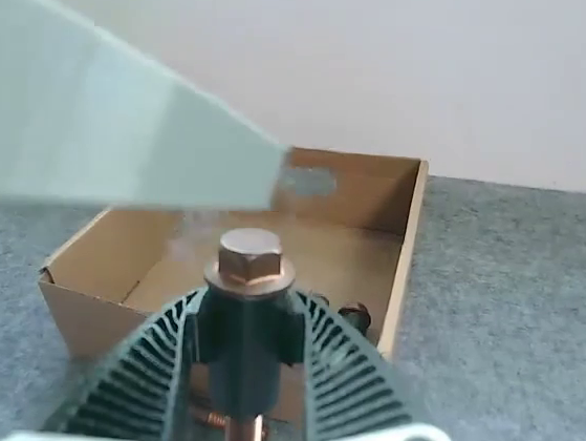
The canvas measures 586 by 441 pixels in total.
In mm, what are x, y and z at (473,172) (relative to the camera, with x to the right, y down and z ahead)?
(163, -43, 429)

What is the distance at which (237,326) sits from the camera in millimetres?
112

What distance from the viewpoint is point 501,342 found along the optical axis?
283 millimetres

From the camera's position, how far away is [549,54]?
360 mm

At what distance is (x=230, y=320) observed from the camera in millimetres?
112

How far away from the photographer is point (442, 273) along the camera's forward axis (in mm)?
335

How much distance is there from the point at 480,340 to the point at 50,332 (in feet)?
0.856

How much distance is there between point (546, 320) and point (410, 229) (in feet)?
0.356

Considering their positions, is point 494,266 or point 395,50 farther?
point 395,50

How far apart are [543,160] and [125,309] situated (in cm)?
35.3

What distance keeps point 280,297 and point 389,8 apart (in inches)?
13.08

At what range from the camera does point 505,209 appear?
39.7 centimetres

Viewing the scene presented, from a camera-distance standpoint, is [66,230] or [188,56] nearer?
[66,230]

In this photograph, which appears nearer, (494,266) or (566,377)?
(566,377)

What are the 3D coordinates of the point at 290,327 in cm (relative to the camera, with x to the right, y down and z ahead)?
(-0.1, 2.6, 11.6)

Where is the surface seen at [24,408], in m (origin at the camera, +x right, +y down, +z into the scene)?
(-0.142, 0.100, 0.255)

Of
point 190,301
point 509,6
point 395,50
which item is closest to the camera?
point 190,301

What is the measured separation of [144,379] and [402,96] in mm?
369

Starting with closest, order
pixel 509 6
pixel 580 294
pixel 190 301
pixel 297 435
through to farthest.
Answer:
pixel 190 301 < pixel 297 435 < pixel 580 294 < pixel 509 6

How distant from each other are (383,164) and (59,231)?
0.261 m

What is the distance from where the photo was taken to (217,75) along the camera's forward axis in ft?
1.481

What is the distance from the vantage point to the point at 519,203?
40.5cm

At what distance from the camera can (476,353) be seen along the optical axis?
277 millimetres
